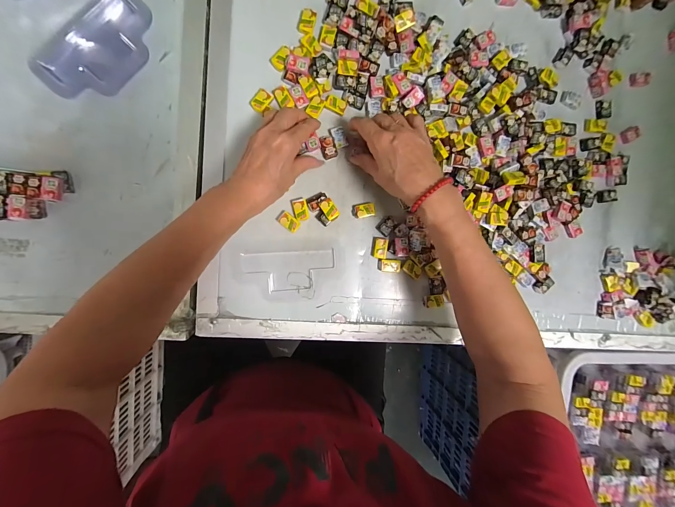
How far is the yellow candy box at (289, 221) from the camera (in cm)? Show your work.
Opposite edges: (279, 214), (298, 229)
Physical span ≈ 3.1 cm
Apparent span = √((298 − 279)² + (229 − 214)²) = 24 px
Focal length ≈ 290 px
Depth = focal length × physical span ÷ apparent span = 290 × 3.1 ÷ 24 = 37.5 cm
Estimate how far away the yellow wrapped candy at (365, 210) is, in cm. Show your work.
Opposite edges: (351, 213), (375, 208)
Physical span ≈ 3.2 cm
Apparent span = √((375 − 351)² + (213 − 208)²) = 25 px
Depth = focal length × physical span ÷ apparent span = 290 × 3.2 ÷ 25 = 37.1 cm
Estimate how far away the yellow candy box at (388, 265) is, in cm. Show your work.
Opposite edges: (377, 265), (400, 266)
Physical span ≈ 3.1 cm
Apparent span = √((400 − 377)² + (266 − 265)²) = 23 px
Depth = focal length × physical span ÷ apparent span = 290 × 3.1 ÷ 23 = 39.1 cm
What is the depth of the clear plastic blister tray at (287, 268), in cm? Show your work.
Opposite edges: (241, 268), (334, 263)
Physical span ≈ 12.2 cm
Apparent span = √((334 − 241)² + (268 − 263)²) = 93 px
Depth = focal length × physical span ÷ apparent span = 290 × 12.2 ÷ 93 = 38.0 cm
